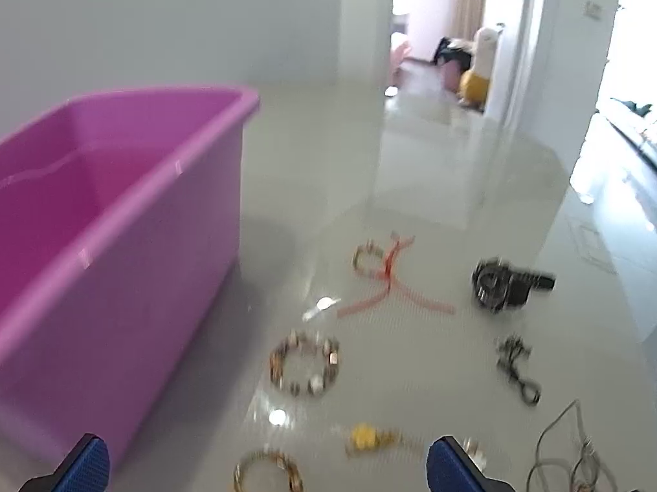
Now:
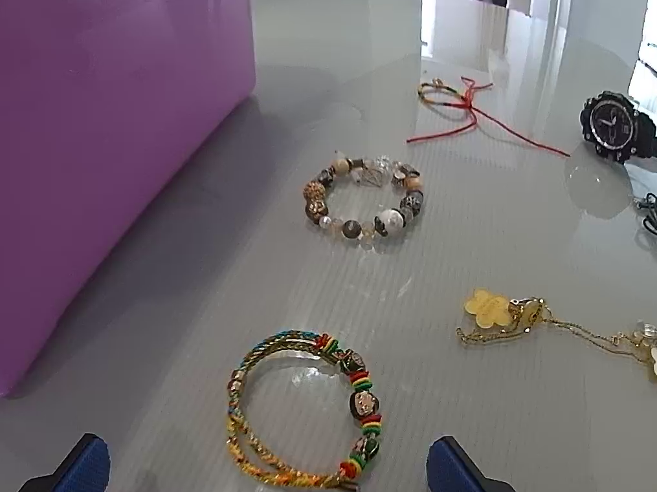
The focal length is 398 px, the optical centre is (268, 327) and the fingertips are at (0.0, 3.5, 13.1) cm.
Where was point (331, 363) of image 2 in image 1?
[281, 465]
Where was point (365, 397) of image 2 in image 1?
[296, 483]
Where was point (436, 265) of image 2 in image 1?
[340, 410]
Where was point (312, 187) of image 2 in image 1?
[273, 358]
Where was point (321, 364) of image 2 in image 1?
[276, 466]
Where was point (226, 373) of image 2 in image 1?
[230, 467]
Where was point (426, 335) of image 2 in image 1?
[330, 451]
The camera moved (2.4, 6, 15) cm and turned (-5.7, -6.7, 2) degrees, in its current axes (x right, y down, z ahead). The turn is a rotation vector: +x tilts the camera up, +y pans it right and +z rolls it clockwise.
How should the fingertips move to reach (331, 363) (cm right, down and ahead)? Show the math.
In image 1: (281, 465)
Lens distortion: too large to triangulate
Estimated depth ~ 13.8 cm
Right of the camera = (x - centre x) * depth / focal length = (331 - 268) * 13.8 / 398 = 2.2 cm
Down from the camera = (y - centre y) * depth / focal length = (363 - 327) * 13.8 / 398 = 1.2 cm
From the fingertips = (right, down, depth) - fingertips = (2.2, 1.2, 13.8) - (0.0, 3.5, 13.1) = (2.2, -2.3, 0.7) cm
If I closed now, would that point be between the fingertips? no
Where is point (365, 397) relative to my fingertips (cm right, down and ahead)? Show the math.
In image 1: (296, 483)
Lens distortion: too large to triangulate
Estimated depth ~ 12.4 cm
Right of the camera = (x - centre x) * depth / focal length = (365 - 268) * 12.4 / 398 = 3.0 cm
Down from the camera = (y - centre y) * depth / focal length = (397 - 327) * 12.4 / 398 = 2.2 cm
From the fingertips = (right, down, depth) - fingertips = (3.0, 2.2, 12.4) - (0.0, 3.5, 13.1) = (3.0, -1.3, -0.7) cm
If I closed now, would that point be between the fingertips? maybe
